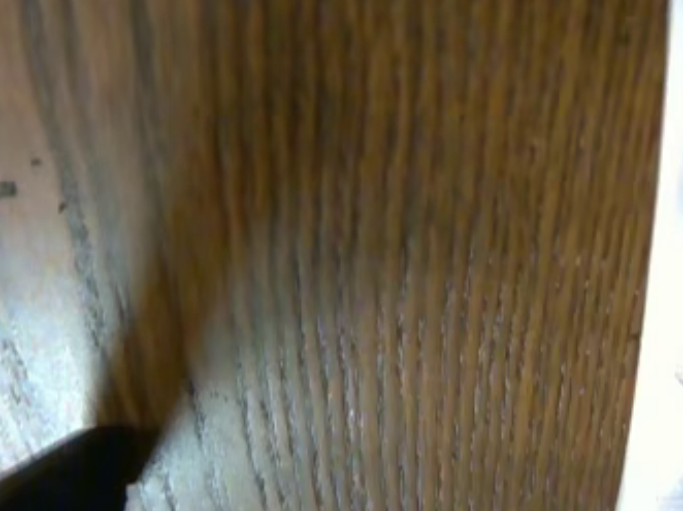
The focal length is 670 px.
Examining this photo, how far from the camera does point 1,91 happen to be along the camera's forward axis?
0.077m

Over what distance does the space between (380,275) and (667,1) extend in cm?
4.5

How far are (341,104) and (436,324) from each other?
3.1cm

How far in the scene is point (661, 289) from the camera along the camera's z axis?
0.080 meters

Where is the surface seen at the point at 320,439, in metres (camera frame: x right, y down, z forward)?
(-0.003, 0.026, 0.099)

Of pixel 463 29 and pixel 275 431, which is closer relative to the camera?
pixel 463 29

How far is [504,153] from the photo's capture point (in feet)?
0.245

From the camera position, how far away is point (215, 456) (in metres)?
0.102

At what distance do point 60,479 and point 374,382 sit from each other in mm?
39

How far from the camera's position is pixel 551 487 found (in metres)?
0.100

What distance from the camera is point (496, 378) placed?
0.297ft

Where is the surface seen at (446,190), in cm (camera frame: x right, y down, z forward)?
(1.2, -0.8, 7.7)

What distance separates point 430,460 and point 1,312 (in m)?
0.061

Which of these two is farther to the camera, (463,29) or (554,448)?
(554,448)

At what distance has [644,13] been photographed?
2.56 inches

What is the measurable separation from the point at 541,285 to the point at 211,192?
0.137 feet

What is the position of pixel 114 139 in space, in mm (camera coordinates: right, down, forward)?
(-25, -13, 78)

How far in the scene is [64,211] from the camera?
0.084 m

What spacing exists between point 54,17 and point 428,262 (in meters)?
0.049

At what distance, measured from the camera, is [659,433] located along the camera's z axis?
0.092 meters

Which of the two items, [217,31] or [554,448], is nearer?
[217,31]
